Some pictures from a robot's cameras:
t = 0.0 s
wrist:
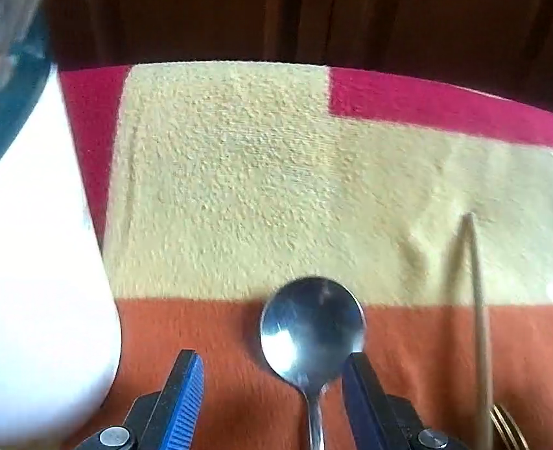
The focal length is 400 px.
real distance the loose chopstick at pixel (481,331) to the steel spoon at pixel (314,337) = 7.5 cm
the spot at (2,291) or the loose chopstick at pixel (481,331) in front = the spot at (2,291)
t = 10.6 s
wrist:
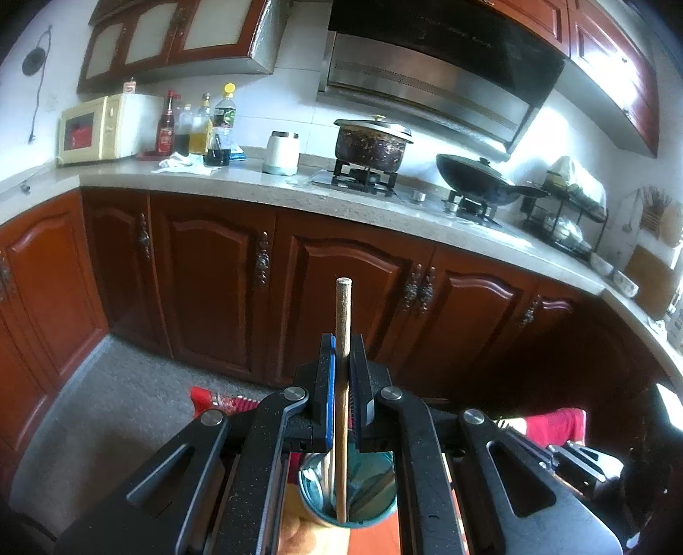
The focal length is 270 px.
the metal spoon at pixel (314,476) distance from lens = 22.4 cm
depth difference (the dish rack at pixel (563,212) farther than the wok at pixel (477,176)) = 16.6 cm
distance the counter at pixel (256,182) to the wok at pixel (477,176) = 63.9 cm
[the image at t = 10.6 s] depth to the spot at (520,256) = 61.6 cm
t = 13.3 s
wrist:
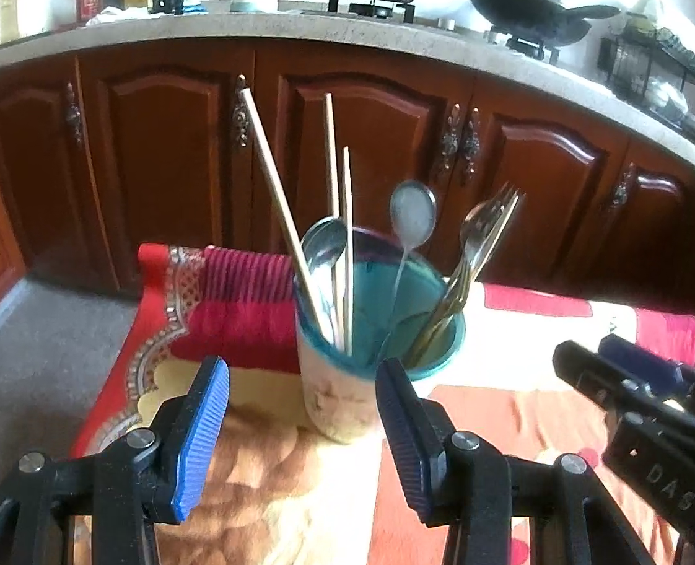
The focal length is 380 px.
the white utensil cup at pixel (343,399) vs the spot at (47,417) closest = the white utensil cup at pixel (343,399)
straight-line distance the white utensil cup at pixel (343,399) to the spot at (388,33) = 58.1 cm
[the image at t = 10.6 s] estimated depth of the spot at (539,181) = 100.6 cm
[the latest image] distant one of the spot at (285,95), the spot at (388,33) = the spot at (285,95)
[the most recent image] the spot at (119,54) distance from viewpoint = 55.7 cm
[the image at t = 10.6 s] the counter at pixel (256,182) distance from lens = 58.4 cm
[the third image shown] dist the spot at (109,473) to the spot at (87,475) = 0.9 cm
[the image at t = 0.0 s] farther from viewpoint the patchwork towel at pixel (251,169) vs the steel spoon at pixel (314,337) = the patchwork towel
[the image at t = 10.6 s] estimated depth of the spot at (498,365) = 84.2 cm
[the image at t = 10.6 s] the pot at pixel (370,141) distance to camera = 67.4 cm
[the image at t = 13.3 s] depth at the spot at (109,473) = 5.8 cm
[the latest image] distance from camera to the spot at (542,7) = 59.8 cm
